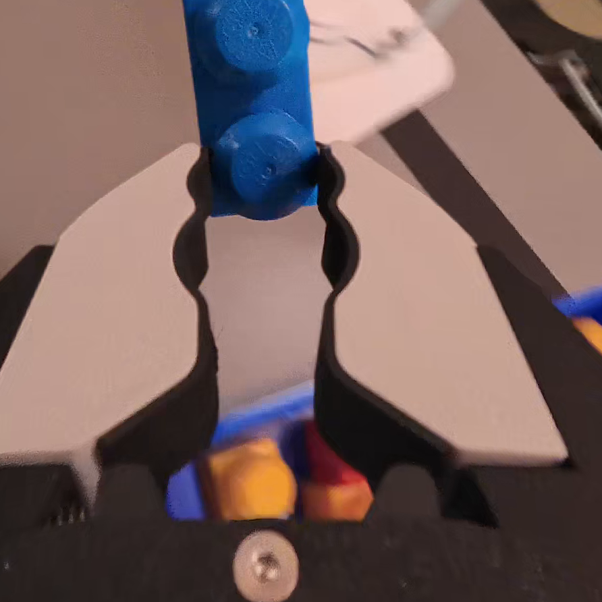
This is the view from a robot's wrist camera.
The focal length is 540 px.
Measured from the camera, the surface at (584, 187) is 462mm away.
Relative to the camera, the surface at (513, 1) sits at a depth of 1615mm.
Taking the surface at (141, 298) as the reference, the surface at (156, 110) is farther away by 238mm.
